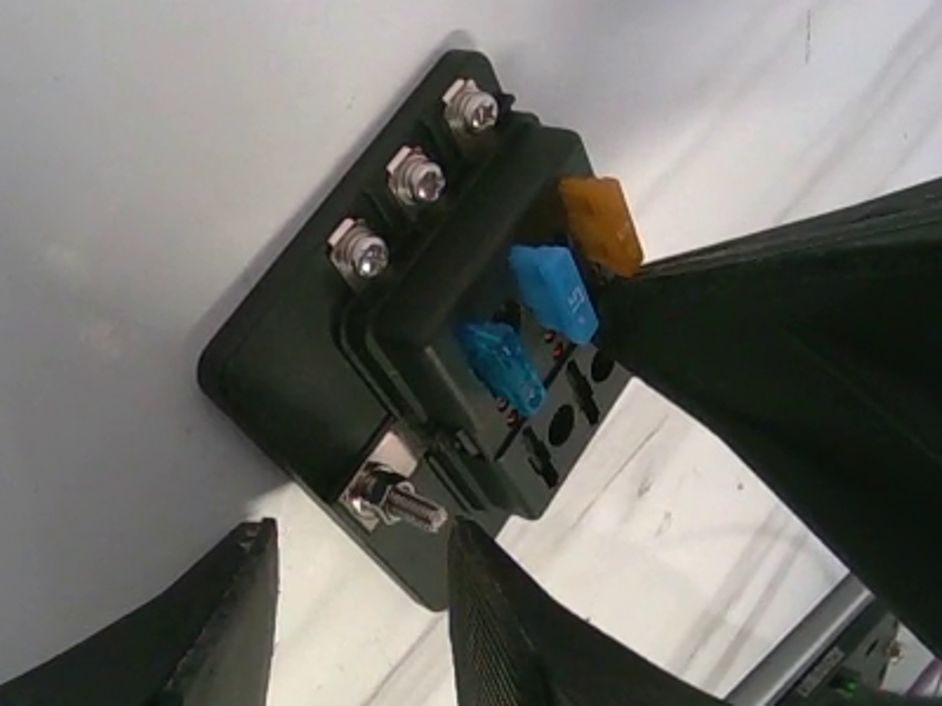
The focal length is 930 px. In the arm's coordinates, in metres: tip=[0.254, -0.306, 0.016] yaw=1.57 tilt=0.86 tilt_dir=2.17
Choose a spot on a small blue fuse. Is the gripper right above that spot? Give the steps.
Small blue fuse: pixel (552, 285)
Spot straight below the gripper: (286, 510)
Gap right in the picture ≈ 0.032 m
Gap up in the picture ≈ 0.038 m
Picture right, in the arm's axes = (cos(yaw), sin(yaw)) = (cos(1.57), sin(1.57)) = (0.001, 1.000)
Picture up, in the arm's axes = (-sin(yaw), cos(yaw)) = (-1.000, 0.001)
Move = gap right × picture right + gap up × picture up = 0.032 × (0.001, 1.000) + 0.038 × (-1.000, 0.001) = (-0.038, 0.032) m
New position = tip + move = (0.254, -0.306) + (-0.038, 0.032) = (0.216, -0.274) m
Length of the move = √((-0.038)² + 0.032²) = 0.050 m
Lined up (within 0.02 m)? 0.050 ≥ 0.02, so no
